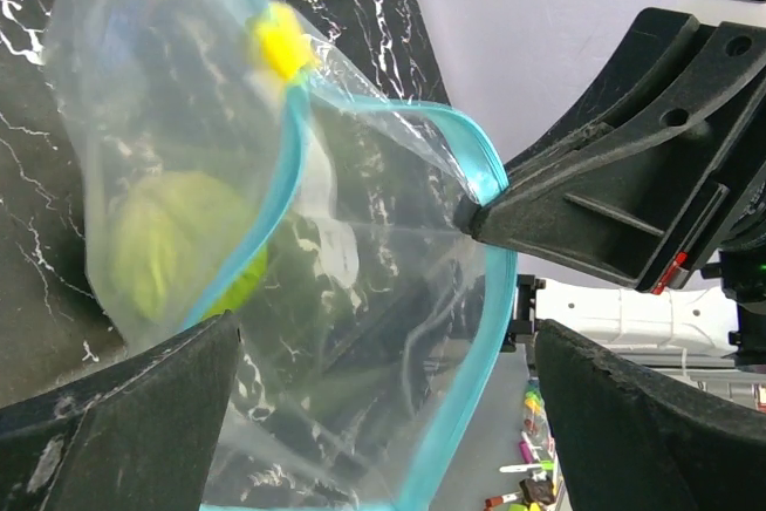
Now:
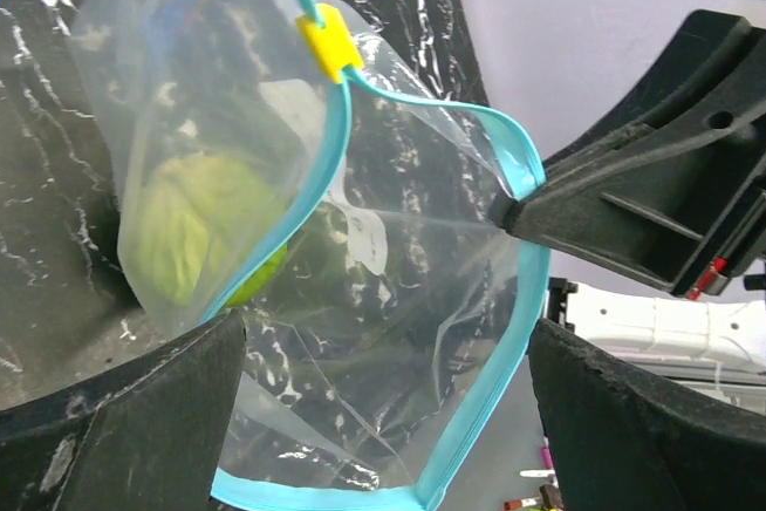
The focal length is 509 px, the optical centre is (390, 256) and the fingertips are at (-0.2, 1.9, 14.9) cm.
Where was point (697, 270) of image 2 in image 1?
[660, 265]
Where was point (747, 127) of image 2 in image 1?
[702, 123]
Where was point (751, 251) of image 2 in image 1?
[710, 244]
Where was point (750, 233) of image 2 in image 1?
[708, 226]
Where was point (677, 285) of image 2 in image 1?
[642, 281]
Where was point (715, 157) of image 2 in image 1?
[672, 154]
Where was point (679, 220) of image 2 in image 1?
[641, 217]
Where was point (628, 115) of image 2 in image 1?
[586, 114]
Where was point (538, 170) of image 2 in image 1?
[499, 172]
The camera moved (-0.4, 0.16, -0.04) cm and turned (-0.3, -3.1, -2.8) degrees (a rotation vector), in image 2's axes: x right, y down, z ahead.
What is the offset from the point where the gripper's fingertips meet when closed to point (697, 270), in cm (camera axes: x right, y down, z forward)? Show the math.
In image 1: (660, 265)
Lens distortion: small
Without the rotation = (660, 265) rotated by (0.3, 3.1, 2.8) degrees = (696, 277)
Disparity in y = 277 - 270 = 7 px, too small to triangulate
Depth by eye ≈ 19.4 cm
Right of the camera ≈ 11.9 cm
Down from the camera ≈ 0.5 cm
From the fingertips = (right, down, depth) - fingertips = (11.9, 0.5, 19.4) - (-0.2, 1.9, 14.9) = (12.1, -1.4, 4.5) cm
Between the fingers? no
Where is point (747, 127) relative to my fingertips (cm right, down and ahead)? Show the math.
In image 1: (702, 123)
Lens distortion: small
Without the rotation = (702, 123) rotated by (0.3, 3.1, 2.8) degrees = (748, 132)
Disparity in y = 132 - 127 = 5 px, too small to triangulate
Depth by eye ≈ 17.6 cm
Right of the camera ≈ 12.6 cm
Down from the camera ≈ -4.6 cm
From the fingertips = (right, down, depth) - fingertips = (12.6, -4.6, 17.6) - (-0.2, 1.9, 14.9) = (12.8, -6.5, 2.7) cm
Between the fingers? no
